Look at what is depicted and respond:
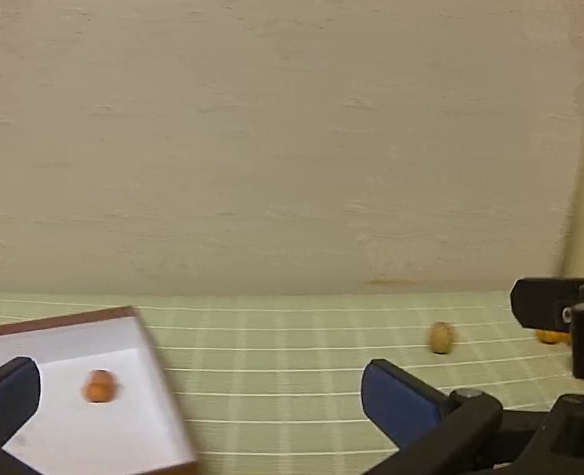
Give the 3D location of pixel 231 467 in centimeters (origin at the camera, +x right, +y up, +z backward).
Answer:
(-3.6, -15.2, -30.3)

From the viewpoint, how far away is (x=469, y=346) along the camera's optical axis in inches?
17.77

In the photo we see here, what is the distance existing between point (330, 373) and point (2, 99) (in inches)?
17.92

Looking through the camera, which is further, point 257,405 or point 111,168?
point 111,168

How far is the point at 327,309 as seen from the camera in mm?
519

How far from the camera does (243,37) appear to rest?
1.583 feet

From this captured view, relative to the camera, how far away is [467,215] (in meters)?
0.558

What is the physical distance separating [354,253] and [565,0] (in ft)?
1.335

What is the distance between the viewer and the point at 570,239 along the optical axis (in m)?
0.569

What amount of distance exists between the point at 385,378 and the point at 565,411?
0.053 meters

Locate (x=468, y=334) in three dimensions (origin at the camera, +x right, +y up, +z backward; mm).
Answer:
(180, -95, -474)

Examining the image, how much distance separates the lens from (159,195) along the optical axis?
529 millimetres

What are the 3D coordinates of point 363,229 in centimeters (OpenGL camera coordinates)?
(8.0, 0.9, -55.6)

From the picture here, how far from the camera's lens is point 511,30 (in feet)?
1.616

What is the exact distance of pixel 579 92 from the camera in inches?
20.36

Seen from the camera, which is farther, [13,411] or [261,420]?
[261,420]

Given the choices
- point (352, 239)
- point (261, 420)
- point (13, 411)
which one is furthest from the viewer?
point (352, 239)

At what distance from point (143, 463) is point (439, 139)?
434mm

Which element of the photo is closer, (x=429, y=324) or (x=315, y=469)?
(x=315, y=469)

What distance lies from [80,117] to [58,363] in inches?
10.44

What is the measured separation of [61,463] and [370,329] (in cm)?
30.8

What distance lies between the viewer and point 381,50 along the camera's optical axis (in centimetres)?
49.5

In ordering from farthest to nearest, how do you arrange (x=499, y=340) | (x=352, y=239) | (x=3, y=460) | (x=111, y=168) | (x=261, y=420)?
(x=352, y=239) → (x=111, y=168) → (x=499, y=340) → (x=261, y=420) → (x=3, y=460)
